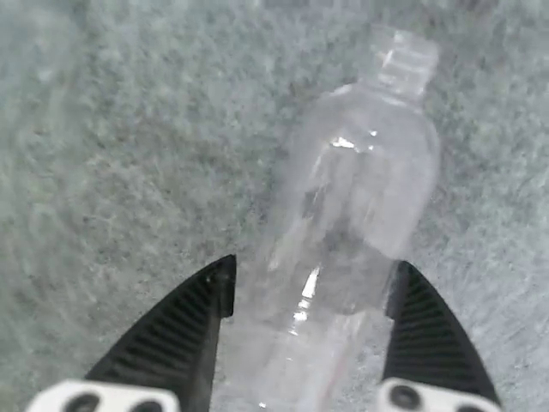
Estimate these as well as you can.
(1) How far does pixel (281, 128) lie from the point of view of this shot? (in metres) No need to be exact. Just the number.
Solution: 0.13
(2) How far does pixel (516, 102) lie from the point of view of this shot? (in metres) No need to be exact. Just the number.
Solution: 0.14
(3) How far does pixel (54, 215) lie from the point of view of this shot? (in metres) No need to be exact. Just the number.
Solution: 0.13
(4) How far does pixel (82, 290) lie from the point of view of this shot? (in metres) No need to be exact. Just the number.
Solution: 0.14
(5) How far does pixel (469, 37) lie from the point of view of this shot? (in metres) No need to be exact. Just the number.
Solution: 0.13
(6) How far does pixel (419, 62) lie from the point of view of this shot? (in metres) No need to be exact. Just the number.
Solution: 0.13
